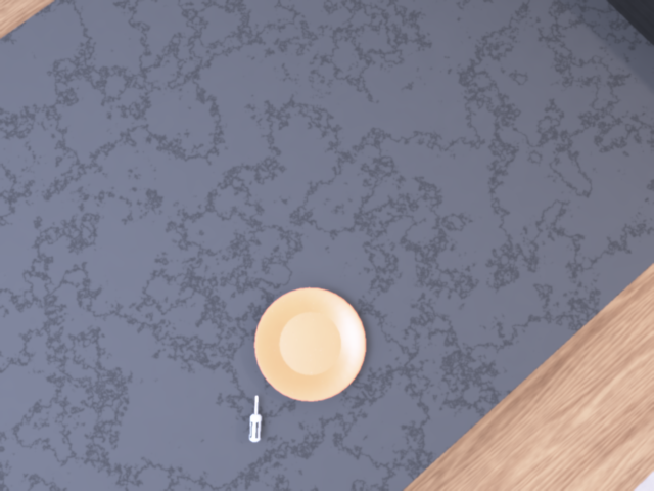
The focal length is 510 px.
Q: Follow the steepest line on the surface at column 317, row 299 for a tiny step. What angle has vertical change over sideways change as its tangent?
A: 16 deg.
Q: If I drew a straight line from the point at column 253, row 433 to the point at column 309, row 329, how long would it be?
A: 19.3 cm.
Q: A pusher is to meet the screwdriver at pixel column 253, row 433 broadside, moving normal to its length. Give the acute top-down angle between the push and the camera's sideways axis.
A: 3 deg.
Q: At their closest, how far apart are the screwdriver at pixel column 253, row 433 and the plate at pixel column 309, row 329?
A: 3.1 cm.
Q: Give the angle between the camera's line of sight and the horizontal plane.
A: 80 deg.
